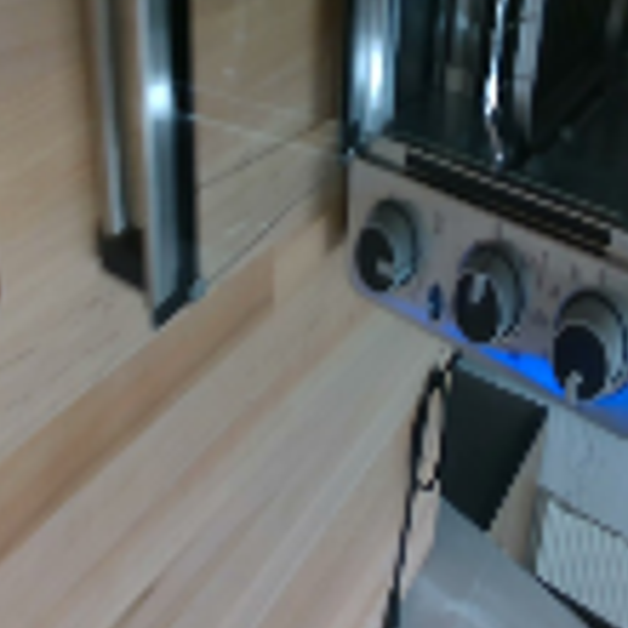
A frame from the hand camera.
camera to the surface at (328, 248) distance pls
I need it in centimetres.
Approximately 48.2 cm.

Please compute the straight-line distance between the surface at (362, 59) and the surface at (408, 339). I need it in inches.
Somewhere around 10.5 in.

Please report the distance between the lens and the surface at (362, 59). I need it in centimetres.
The surface at (362, 59) sits about 41.5 cm away.

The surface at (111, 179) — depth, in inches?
Somewhere near 11.5 in.

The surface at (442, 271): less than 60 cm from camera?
yes

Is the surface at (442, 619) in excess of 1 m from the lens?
no

